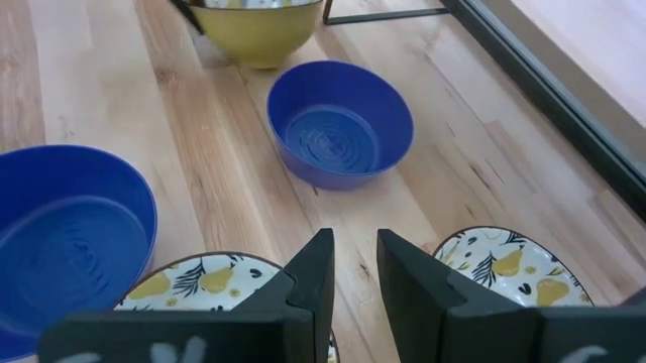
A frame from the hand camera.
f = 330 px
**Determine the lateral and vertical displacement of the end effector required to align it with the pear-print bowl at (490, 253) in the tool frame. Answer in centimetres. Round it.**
Right by 10 cm and down by 7 cm

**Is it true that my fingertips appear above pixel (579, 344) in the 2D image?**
Yes

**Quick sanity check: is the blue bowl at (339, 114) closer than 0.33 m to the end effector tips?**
Yes

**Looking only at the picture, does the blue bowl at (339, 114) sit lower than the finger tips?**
No

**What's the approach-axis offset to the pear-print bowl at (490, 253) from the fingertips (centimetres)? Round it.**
10 cm

